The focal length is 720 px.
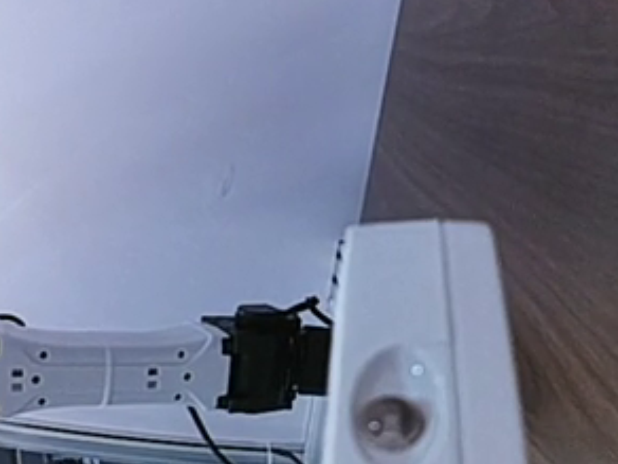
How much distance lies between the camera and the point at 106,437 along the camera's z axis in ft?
2.83

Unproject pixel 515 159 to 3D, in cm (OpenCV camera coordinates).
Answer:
(12.0, -4.2, 40.4)

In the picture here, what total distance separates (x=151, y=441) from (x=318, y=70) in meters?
0.49

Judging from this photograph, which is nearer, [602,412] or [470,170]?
[602,412]

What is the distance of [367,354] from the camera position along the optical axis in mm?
60

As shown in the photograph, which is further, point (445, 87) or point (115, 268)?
point (115, 268)

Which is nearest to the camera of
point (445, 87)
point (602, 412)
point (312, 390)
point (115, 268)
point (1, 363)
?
point (602, 412)

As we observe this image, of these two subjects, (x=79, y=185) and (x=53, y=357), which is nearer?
(x=53, y=357)

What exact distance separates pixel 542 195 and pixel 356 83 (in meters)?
0.42

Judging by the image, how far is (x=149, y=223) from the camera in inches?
30.99

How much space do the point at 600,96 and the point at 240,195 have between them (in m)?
0.52

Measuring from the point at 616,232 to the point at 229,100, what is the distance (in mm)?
527

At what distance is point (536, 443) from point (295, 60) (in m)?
0.51

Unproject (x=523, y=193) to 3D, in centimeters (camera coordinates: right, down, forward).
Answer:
(12.0, -2.1, 38.8)

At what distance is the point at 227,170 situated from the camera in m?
0.78

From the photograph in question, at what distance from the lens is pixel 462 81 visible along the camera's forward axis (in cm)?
50.1

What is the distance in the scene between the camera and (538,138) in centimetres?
37.6

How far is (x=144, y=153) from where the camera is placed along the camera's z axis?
76.2cm

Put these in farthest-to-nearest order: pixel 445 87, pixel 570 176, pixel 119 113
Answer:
1. pixel 119 113
2. pixel 445 87
3. pixel 570 176

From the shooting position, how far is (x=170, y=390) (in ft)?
1.76

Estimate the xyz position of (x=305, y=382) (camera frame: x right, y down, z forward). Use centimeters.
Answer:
(-0.4, 12.7, 60.0)

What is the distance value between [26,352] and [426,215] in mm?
313

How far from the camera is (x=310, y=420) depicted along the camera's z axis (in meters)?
0.88
